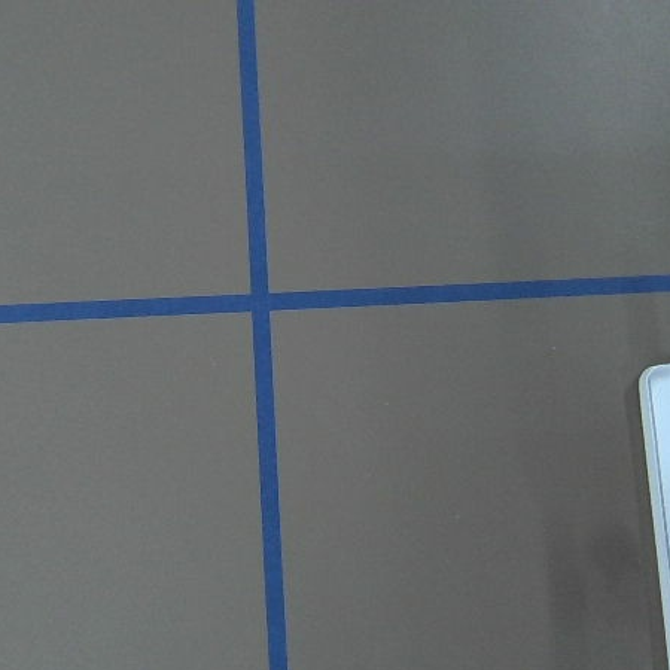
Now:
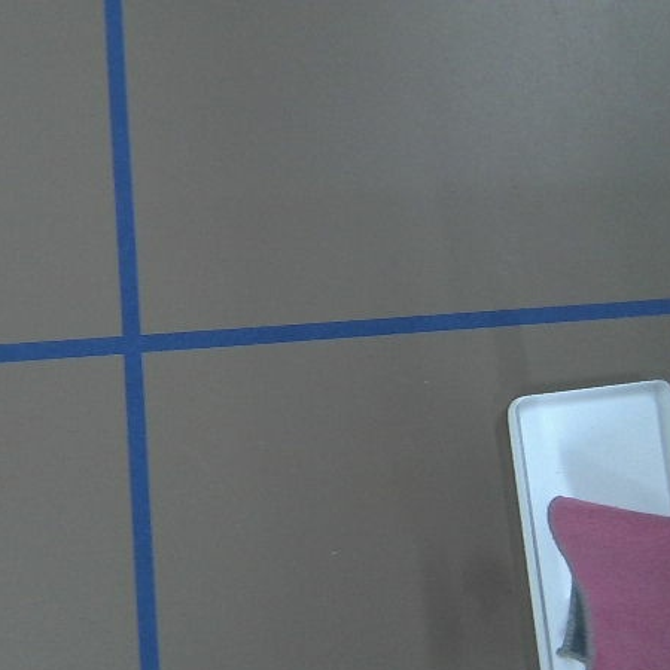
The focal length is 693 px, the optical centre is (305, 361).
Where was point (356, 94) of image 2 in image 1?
[487, 52]
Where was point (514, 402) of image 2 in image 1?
[646, 371]
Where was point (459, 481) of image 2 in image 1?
[586, 450]
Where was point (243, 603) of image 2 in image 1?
[366, 562]
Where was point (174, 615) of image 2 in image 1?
[299, 570]
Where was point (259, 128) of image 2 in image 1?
[389, 87]
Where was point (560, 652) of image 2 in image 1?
out of view
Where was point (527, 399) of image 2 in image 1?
[660, 368]
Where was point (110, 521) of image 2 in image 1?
[238, 476]
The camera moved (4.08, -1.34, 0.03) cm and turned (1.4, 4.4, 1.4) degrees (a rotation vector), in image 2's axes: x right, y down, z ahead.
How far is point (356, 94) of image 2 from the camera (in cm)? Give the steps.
In image 1: (487, 52)
Lens distortion: small
With the camera's turn undone = (487, 52) rotated by (-1.4, -4.4, -1.4) degrees = (422, 73)
Shift in x = 422 - 356 = 66 px
Pixels from centre = 422 - 305 = 117 px
Depth = (focal length * move right - pixels from centre * move ahead) / shift = (693 * 4.08 - 117 * 0.03) / 66 = (2827.44 - 3.51) / 66 = 2823.93 / 66 = 42.8 cm
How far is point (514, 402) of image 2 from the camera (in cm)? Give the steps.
In image 1: (646, 371)
Lens distortion: small
With the camera's turn undone = (646, 371) rotated by (-1.4, -4.4, -1.4) degrees = (583, 380)
Shift in x = 583 - 514 = 69 px
Pixels from centre = 583 - 305 = 278 px
Depth = (focal length * move right - pixels from centre * move ahead) / shift = (693 * 4.08 - 278 * 0.03) / 69 = (2827.44 - 8.34) / 69 = 2819.1 / 69 = 40.9 cm
